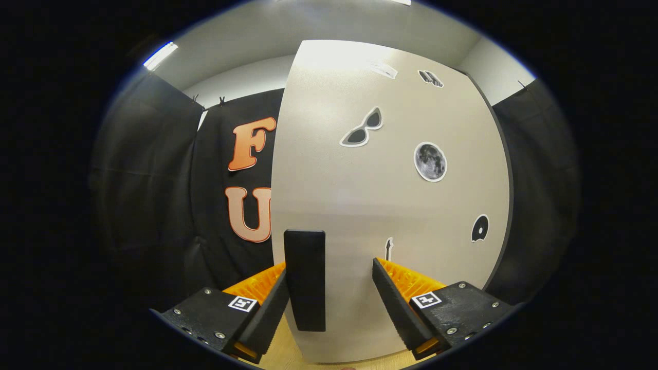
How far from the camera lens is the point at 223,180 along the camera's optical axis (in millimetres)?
752

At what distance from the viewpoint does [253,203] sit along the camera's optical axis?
723 mm

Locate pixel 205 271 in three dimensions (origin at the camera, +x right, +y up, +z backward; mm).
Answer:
(-729, -520, -637)

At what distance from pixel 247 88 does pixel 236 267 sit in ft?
4.340

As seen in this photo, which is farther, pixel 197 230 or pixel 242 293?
pixel 197 230

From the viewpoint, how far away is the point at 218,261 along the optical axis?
709 mm

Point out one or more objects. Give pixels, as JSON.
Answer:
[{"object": "round grey moon", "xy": [431, 162]}, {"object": "door", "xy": [360, 196]}, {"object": "handle", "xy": [305, 280]}, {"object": "black disc", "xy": [479, 228]}]

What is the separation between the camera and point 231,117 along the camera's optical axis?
78.5cm

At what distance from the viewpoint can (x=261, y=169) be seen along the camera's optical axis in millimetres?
730

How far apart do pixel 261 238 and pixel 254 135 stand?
1.928 feet

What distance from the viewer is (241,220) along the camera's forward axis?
28.65 inches

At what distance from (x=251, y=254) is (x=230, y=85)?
139.7cm

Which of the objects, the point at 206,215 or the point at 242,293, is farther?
the point at 206,215

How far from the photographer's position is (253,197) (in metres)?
0.724

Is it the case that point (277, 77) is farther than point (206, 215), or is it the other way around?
point (277, 77)

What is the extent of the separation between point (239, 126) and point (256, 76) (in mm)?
588

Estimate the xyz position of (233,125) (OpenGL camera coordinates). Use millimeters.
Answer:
(-584, 439, -776)

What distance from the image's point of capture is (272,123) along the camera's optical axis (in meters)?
0.752
